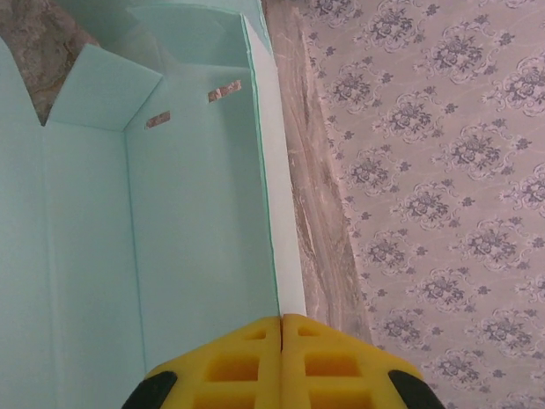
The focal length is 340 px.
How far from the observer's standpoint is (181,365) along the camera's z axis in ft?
0.221

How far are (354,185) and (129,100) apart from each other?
0.365 metres

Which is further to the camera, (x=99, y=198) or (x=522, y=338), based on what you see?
(x=522, y=338)

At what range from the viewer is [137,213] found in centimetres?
18.1

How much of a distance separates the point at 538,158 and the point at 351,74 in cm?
23.9

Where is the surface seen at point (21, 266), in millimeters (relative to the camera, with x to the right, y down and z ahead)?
(-105, 26, 144)

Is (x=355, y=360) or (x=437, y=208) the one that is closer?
(x=355, y=360)

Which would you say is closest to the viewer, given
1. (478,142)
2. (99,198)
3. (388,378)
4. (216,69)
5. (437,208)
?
(388,378)

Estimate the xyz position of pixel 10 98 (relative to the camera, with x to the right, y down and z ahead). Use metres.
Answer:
(-0.114, -0.046, 0.149)

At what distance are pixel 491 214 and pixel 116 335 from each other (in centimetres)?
41.8

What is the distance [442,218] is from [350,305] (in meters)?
0.162

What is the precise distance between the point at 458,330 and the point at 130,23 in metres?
0.500

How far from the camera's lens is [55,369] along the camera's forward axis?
0.149m

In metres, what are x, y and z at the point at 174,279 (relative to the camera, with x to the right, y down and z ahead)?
(-0.047, 0.036, 0.167)

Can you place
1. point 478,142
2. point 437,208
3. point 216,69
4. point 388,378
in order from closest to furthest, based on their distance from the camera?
point 388,378 < point 216,69 < point 478,142 < point 437,208

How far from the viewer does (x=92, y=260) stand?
0.548 feet

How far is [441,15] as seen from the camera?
15.31 inches

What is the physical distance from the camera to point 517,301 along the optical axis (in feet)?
1.348

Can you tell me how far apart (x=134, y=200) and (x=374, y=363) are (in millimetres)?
153

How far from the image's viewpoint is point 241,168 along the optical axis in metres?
0.149

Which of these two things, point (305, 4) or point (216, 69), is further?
point (305, 4)

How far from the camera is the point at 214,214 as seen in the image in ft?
0.512

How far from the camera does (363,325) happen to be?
45.7 cm
